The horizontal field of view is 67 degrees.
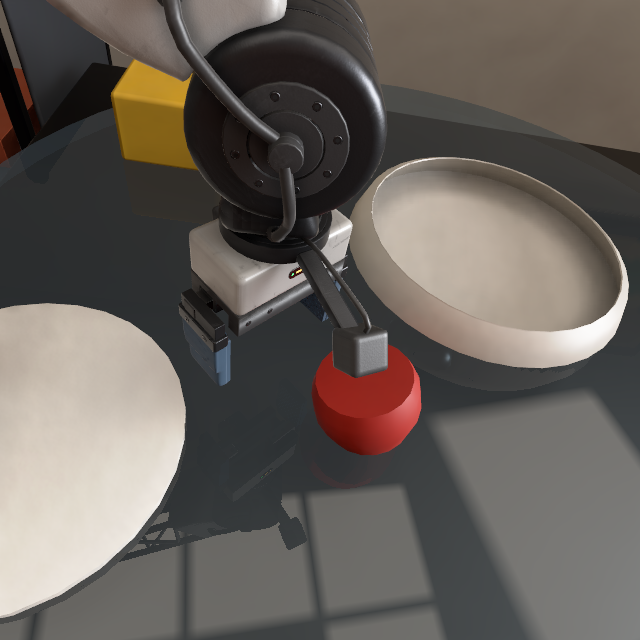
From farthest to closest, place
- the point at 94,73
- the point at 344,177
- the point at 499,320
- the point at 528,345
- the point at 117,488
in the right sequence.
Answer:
the point at 94,73 > the point at 499,320 > the point at 528,345 > the point at 117,488 > the point at 344,177

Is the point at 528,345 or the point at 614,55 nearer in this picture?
the point at 528,345

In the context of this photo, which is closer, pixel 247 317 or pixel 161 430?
pixel 247 317

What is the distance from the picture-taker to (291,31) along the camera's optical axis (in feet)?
0.59

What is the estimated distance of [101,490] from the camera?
353 millimetres

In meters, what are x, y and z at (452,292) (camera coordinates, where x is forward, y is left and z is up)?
(0.556, -0.153, 0.032)

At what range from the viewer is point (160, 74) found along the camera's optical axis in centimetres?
60.0

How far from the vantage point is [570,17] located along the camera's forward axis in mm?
1528

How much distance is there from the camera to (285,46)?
0.18 meters

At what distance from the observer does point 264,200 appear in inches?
9.23

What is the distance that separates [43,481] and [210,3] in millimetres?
333

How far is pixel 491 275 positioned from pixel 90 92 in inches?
28.08

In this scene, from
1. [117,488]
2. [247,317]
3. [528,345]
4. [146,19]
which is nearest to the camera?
[146,19]

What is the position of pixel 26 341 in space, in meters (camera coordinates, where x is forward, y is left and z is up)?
(0.420, 0.256, -0.019)

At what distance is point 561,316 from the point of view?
0.56m

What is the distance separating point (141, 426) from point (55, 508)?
0.262ft

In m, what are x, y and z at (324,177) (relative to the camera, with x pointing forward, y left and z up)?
(0.223, -0.002, 0.066)

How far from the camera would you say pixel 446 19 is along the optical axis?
1.54 m

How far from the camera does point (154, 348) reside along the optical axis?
0.44 meters

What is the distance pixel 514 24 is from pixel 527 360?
1.51 m

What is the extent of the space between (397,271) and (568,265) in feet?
0.88

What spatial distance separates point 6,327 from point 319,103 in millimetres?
373
